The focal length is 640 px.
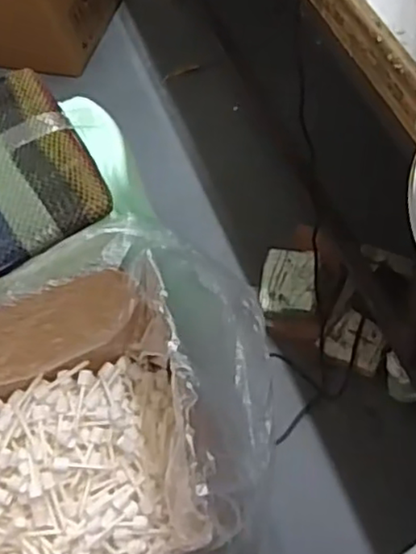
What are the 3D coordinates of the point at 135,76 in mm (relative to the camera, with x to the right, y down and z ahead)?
(-179, -496, 1556)

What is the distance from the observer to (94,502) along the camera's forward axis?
951 mm

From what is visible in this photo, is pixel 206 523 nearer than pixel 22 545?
Yes

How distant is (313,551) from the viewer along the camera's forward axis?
105.4 cm

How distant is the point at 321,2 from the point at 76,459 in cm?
67.9

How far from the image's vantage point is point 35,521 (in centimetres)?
95.8

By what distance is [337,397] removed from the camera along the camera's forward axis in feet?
3.71

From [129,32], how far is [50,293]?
1.10 metres

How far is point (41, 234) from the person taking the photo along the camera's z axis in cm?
82.3

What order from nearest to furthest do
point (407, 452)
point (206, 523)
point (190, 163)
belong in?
point (206, 523) < point (407, 452) < point (190, 163)

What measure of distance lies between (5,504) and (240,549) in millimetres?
345

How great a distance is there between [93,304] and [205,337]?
154mm

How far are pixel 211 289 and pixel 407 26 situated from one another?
1.458ft

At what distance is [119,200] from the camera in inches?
35.54

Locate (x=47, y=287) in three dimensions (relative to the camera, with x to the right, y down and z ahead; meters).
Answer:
(-0.185, 0.009, 0.786)

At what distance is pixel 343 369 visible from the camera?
112.1 centimetres

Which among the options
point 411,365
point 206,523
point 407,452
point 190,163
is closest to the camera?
point 206,523

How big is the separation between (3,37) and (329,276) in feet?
3.44

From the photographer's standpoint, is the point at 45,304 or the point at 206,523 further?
the point at 45,304

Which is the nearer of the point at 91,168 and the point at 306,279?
the point at 91,168

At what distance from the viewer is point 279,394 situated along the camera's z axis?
1142 mm

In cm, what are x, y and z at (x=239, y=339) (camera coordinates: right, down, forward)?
(4.5, 8.2, 88.8)

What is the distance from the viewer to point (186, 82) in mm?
1536
